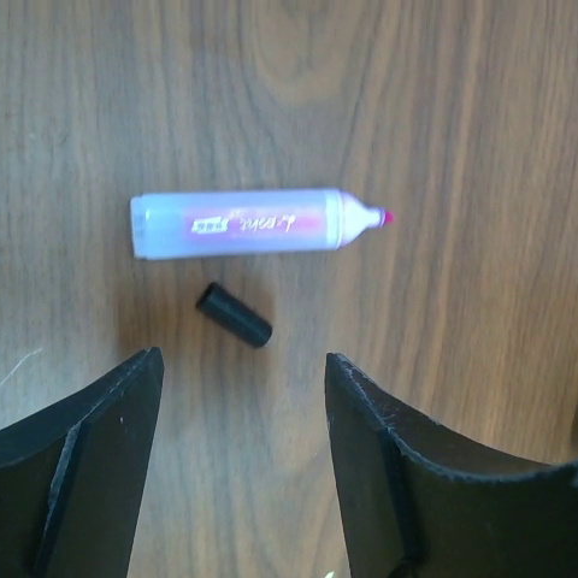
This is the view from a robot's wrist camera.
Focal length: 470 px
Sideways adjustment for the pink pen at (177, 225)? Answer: 2.3 cm to the left
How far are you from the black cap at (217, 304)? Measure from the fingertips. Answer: 4.1 cm
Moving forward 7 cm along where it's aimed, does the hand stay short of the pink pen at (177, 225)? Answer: no
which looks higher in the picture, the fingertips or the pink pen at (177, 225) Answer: the pink pen at (177, 225)
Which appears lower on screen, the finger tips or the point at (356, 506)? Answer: the point at (356, 506)
